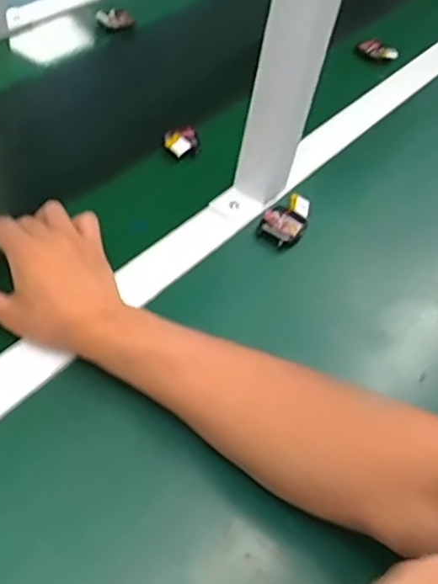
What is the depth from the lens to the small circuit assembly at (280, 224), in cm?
59.7
